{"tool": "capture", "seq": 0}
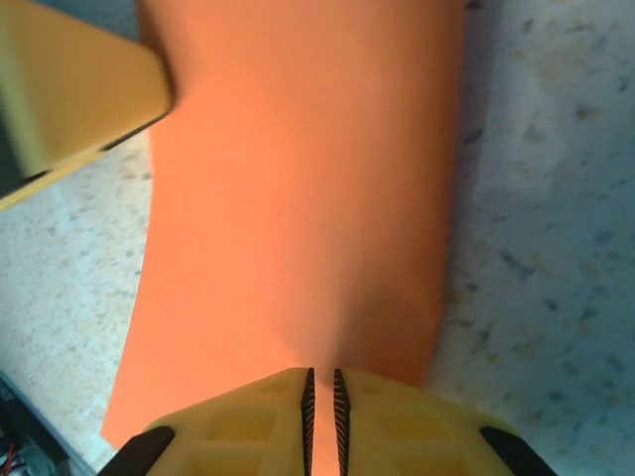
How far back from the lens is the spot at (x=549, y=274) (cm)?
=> approx. 6.7 cm
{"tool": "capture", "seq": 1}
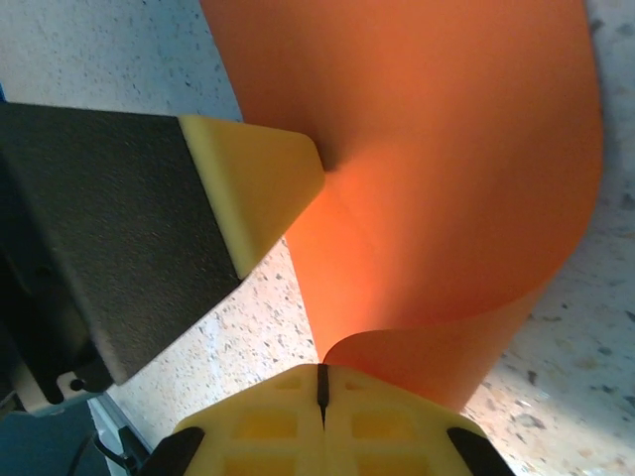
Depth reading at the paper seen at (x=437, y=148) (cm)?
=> approx. 8.8 cm
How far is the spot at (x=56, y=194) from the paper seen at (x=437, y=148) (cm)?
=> approx. 7.7 cm
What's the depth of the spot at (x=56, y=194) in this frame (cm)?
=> approx. 6.8 cm
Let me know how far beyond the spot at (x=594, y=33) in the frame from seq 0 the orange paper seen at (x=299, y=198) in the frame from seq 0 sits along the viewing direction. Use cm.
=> approx. 3.4 cm
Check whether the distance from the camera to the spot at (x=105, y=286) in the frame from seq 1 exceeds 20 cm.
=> no
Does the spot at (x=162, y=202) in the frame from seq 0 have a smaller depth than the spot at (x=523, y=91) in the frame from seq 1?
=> no
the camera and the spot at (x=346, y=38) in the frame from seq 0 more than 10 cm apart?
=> no
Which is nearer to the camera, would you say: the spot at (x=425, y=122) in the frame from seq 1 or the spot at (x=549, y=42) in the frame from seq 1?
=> the spot at (x=549, y=42) in the frame from seq 1
